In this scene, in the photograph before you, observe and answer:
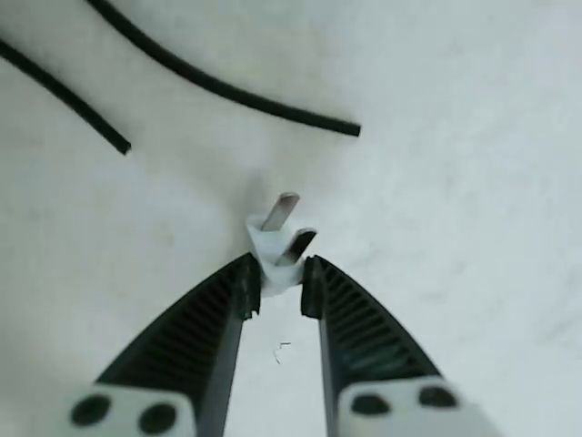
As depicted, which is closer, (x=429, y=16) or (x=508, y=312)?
(x=429, y=16)

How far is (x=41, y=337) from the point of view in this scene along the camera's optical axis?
0.172 metres

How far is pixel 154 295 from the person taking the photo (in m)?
0.156

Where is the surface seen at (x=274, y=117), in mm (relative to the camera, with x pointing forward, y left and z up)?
(117, 3, 27)

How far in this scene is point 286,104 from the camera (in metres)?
0.115

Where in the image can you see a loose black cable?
(219,86)

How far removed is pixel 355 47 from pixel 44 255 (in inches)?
4.99

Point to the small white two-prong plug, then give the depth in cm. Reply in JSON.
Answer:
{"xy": [267, 239], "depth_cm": 13.2}

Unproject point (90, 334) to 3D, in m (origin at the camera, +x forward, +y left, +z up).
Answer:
(0.169, 0.080, -0.049)

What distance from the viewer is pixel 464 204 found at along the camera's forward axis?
0.418 feet

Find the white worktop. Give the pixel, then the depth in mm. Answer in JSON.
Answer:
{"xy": [473, 181], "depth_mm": 124}

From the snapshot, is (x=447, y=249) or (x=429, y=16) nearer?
(x=429, y=16)

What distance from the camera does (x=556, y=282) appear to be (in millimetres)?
140

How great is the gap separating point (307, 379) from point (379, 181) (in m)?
0.095

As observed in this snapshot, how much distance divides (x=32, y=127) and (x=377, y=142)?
0.336ft

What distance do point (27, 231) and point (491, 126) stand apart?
15.2cm

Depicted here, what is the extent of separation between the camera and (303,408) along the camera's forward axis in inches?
7.26

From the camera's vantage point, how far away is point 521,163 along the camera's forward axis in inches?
4.72

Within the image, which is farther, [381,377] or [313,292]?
[313,292]

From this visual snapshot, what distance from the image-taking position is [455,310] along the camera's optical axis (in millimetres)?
149
